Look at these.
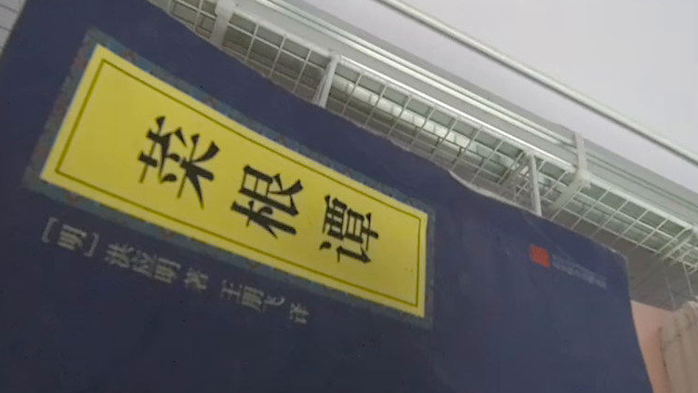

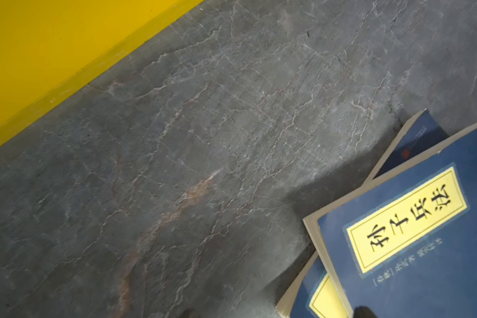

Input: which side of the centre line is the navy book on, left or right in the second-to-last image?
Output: Left.
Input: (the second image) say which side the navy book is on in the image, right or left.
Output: Right.
